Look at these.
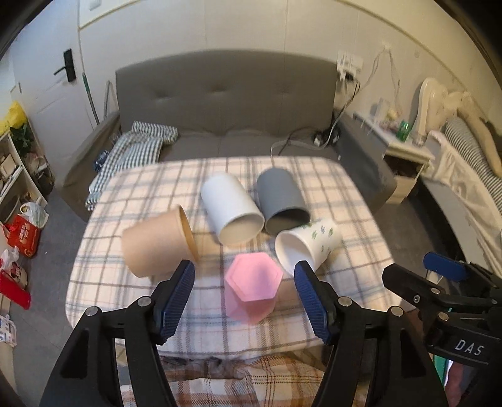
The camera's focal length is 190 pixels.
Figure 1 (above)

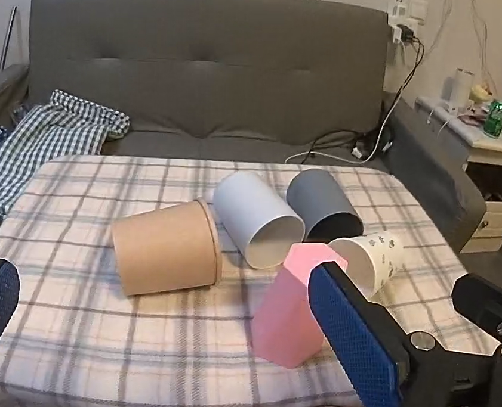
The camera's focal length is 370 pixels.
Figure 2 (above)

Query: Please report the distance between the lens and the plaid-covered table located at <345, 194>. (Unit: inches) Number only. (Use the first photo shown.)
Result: 15.1
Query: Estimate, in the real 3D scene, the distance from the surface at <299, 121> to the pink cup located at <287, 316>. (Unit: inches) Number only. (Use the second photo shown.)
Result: 36.7
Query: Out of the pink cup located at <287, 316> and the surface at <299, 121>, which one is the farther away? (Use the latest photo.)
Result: surface at <299, 121>
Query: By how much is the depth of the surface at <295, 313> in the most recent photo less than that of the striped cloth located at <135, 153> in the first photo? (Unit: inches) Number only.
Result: 18.0
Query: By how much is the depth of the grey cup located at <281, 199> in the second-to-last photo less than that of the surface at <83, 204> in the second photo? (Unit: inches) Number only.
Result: 6.4
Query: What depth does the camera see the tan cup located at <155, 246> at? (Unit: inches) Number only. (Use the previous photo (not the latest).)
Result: 8.2
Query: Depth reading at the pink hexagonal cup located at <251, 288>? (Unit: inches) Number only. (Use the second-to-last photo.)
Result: 6.3
